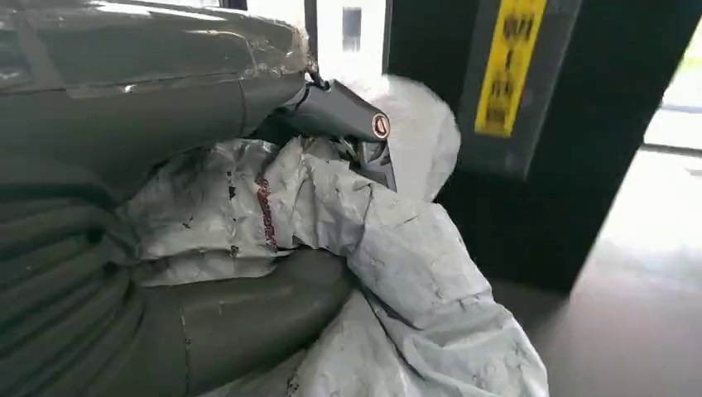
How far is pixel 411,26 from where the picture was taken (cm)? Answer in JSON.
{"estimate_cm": 19.3}

